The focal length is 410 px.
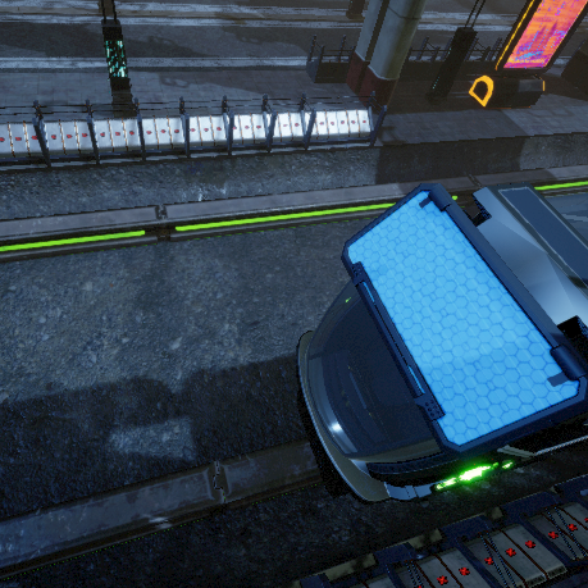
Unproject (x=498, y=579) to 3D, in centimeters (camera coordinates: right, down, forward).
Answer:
(281, 395, 602)

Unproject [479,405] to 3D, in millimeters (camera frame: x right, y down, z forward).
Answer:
(1602, 968, 3745)

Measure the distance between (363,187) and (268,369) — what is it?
6503mm

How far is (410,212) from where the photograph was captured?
4.63 meters

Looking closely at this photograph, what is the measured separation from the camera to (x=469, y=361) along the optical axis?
388cm

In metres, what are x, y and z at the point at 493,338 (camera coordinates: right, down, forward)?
(1.76, 0.39, 3.81)

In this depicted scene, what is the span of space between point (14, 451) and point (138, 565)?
3.08 m

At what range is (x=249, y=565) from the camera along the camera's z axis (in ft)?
21.4

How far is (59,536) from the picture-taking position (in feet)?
19.7

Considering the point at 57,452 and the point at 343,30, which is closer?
the point at 57,452

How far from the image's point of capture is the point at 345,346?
6.39m

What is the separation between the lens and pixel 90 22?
15184mm

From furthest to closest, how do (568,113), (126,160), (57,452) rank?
1. (568,113)
2. (126,160)
3. (57,452)

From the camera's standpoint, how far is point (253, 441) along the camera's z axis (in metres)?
8.15

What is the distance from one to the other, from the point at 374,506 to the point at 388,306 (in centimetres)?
484

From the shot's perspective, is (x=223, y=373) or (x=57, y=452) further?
(x=223, y=373)

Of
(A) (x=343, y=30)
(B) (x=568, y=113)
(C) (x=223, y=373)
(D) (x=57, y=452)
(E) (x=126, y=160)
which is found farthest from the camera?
(A) (x=343, y=30)

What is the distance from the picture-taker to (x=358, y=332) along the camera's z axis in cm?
634

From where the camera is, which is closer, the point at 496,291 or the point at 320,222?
the point at 496,291

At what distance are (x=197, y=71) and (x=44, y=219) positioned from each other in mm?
8278

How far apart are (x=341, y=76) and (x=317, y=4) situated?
25.7 ft

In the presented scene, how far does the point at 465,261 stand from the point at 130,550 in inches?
266

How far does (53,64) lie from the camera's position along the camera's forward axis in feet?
42.6
